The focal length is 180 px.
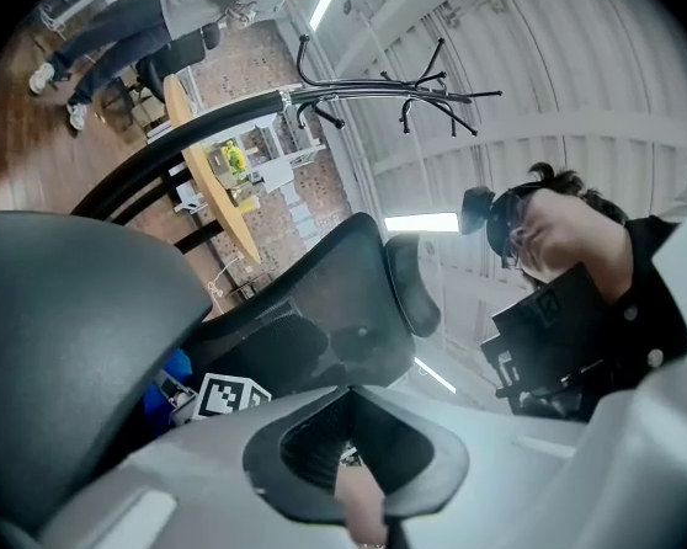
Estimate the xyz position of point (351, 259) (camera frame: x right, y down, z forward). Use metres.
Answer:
(0.019, -0.036, 0.429)

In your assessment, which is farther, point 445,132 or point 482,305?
point 482,305

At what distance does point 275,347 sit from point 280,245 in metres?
2.492

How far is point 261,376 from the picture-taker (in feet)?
1.022

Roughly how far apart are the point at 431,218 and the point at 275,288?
182.7 centimetres

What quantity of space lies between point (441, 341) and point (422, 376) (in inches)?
45.22

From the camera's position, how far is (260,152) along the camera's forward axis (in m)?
2.234

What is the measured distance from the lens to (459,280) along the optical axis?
221.9cm

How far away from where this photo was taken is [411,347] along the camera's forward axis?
1.879 feet

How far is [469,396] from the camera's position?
250.6 cm

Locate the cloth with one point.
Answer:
[174,371]

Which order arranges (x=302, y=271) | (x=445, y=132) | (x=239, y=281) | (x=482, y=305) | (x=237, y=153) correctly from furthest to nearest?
(x=239, y=281) > (x=482, y=305) > (x=445, y=132) > (x=237, y=153) > (x=302, y=271)

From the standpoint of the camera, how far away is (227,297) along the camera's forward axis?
202.4 cm

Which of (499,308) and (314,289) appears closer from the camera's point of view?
(314,289)

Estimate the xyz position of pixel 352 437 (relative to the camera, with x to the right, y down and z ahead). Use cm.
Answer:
(0.6, 9.8, 8.8)

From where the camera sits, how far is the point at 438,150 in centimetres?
168.4

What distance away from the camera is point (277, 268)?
264.7 cm

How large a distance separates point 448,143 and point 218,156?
1994 millimetres
